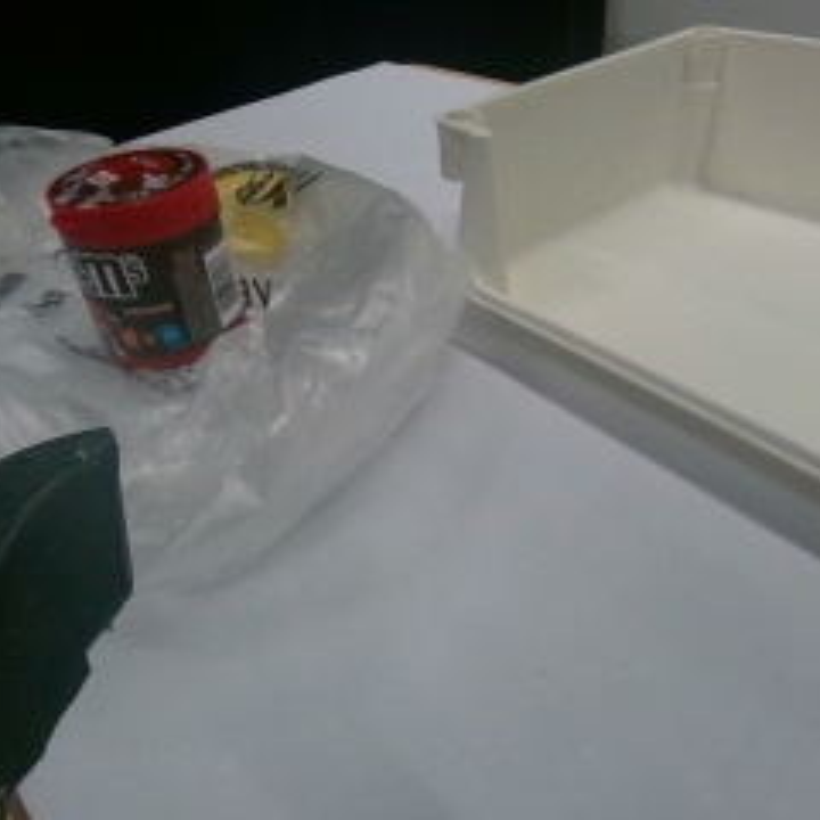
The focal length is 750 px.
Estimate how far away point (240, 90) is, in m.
1.099
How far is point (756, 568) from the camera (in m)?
0.217
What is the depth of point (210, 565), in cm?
19.9
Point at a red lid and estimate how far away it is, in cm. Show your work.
Position in the image: (134, 196)
Opposite edges: (51, 216), (211, 181)
Size in the image = √((211 - 51)² + (216 - 181)²) = 164 px
Real size ≈ 6.1 cm
Depth = focal length × real size / size in the image = 750 × 6.1 / 164 = 27.9 cm
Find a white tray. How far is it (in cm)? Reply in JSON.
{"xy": [808, 230], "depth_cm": 36.9}
